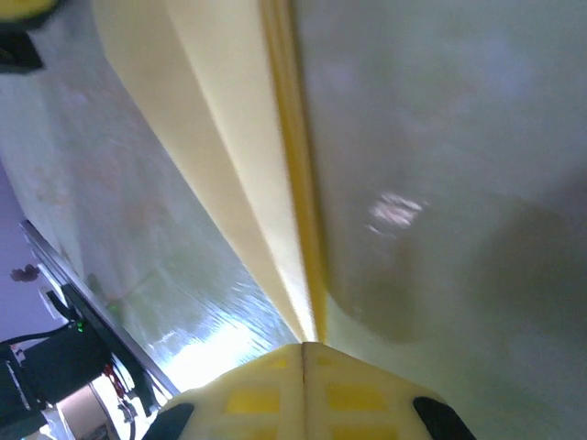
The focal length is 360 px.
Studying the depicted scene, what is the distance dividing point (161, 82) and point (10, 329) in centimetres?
70.5

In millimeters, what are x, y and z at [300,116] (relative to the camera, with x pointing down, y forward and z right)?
(-23, 79, 1)

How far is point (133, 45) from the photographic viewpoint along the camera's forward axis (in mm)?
121

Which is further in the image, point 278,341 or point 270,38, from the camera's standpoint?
point 278,341

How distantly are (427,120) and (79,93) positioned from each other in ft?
0.585

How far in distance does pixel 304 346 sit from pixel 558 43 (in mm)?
75

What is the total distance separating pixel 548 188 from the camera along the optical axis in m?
0.052

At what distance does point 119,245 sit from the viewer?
0.728 feet

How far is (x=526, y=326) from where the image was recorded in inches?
2.46

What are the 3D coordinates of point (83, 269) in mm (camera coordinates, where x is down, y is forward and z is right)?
(47, 340, -205)

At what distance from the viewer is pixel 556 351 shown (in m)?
0.060

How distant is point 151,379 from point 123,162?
22.0cm

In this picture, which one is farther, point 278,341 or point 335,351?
point 278,341

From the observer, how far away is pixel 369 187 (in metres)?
0.075

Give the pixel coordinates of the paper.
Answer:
(230,137)

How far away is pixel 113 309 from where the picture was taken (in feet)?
1.008

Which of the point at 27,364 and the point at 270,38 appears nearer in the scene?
the point at 270,38

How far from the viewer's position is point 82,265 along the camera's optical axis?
336 millimetres
